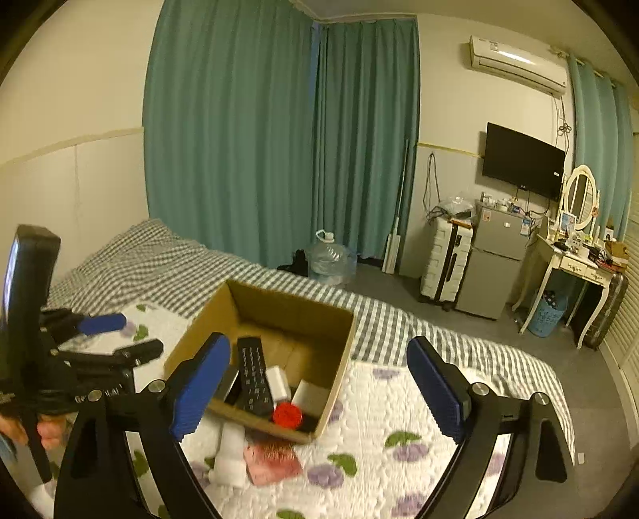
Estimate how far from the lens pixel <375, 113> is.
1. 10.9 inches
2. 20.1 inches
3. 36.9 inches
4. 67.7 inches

4

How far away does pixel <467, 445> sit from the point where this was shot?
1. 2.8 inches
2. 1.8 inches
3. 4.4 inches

2

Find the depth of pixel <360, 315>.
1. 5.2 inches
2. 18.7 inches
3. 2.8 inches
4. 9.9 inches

2

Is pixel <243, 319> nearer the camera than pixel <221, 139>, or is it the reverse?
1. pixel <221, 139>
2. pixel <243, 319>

2

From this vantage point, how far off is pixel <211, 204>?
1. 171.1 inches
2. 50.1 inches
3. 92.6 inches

2

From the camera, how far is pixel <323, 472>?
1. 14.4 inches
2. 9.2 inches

2

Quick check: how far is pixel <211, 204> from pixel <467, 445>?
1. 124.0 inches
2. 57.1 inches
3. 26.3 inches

2

